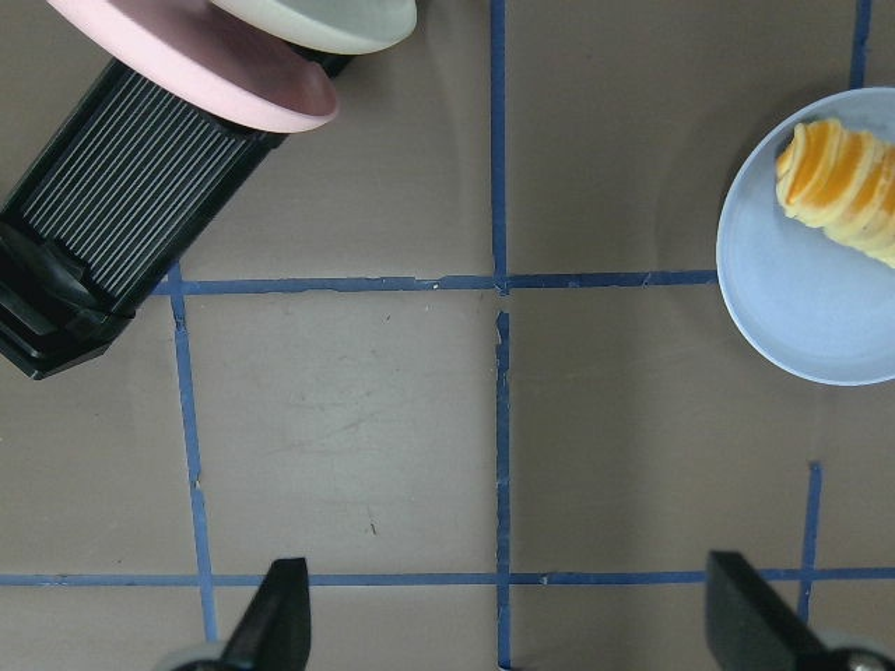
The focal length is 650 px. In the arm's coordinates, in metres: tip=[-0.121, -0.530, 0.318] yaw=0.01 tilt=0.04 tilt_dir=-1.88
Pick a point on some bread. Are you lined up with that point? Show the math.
Bread: at (842, 190)
Going straight down, the gripper lands at: (477, 347)
Error right in the image ≈ 0.232 m
Error up in the image ≈ 0.107 m
Image right, in the arm's axes = (cos(yaw), sin(yaw)) = (cos(0.01), sin(0.01)) = (1.000, 0.010)
Image up, in the arm's axes = (-sin(yaw), cos(yaw)) = (-0.010, 1.000)
Move = error right × image right + error up × image up = 0.232 × (1.000, 0.010) + 0.107 × (-0.010, 1.000) = (0.231, 0.109) m
Goal = tip + move = (-0.121, -0.530) + (0.231, 0.109) = (0.110, -0.421) m
Distance to move = √(0.231² + 0.109²) = 0.255 m
Lined up (within 0.02 m)? 0.255 ≥ 0.02, so no
